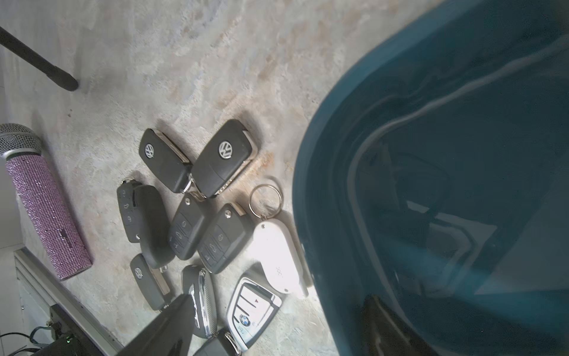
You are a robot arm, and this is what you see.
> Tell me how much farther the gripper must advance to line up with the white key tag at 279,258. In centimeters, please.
~5.3 cm.
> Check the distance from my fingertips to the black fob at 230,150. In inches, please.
~4.0 in.
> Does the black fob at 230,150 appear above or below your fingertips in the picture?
Above.
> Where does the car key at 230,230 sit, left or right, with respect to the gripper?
Left.
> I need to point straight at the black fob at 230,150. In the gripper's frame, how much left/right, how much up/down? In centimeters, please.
Left by 3.7 cm / up by 4.2 cm.
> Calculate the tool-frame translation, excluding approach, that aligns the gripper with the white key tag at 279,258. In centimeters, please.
Right by 0.1 cm / down by 3.0 cm.
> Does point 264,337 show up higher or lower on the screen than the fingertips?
Lower.
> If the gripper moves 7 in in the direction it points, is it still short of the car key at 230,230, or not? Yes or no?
No.
